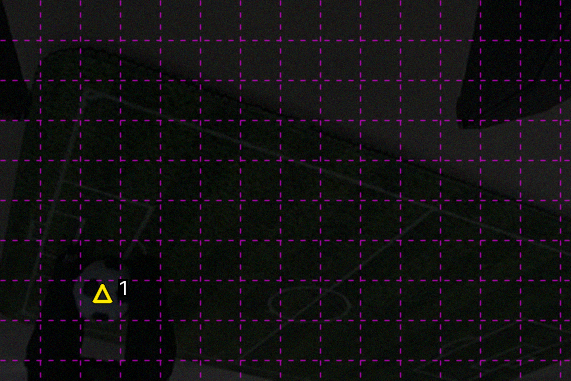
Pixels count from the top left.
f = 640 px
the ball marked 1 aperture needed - 0.019 metres
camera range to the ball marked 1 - 0.224 metres
